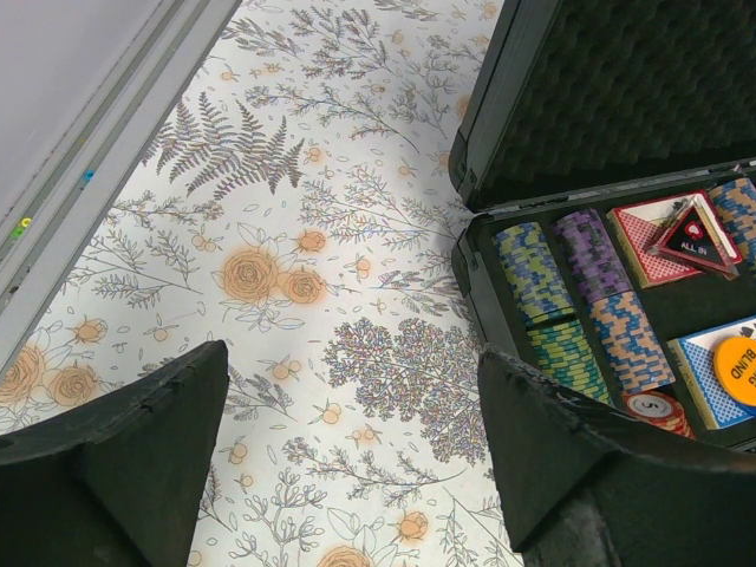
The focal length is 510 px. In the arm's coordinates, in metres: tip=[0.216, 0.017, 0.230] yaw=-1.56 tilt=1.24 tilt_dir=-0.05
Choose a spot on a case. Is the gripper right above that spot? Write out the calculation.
Case: at (637, 99)
Spot straight below the gripper: (301, 428)
Gap right in the picture: about 0.216 m
Gap up in the picture: about 0.213 m
Picture right, in the arm's axes = (cos(yaw), sin(yaw)) = (cos(-1.56), sin(-1.56)) = (0.011, -1.000)
Picture up, in the arm's axes = (-sin(yaw), cos(yaw)) = (1.000, 0.011)
Move = gap right * picture right + gap up * picture up = 0.216 * (0.011, -1.000) + 0.213 * (1.000, 0.011) = (0.215, -0.214) m
Target = tip + move = (0.216, 0.017) + (0.215, -0.214) = (0.431, -0.197) m
Distance to move = sqrt(0.215^2 + (-0.214)^2) = 0.303 m
Lined up (within 0.02 m)? 0.303 >= 0.02, so no
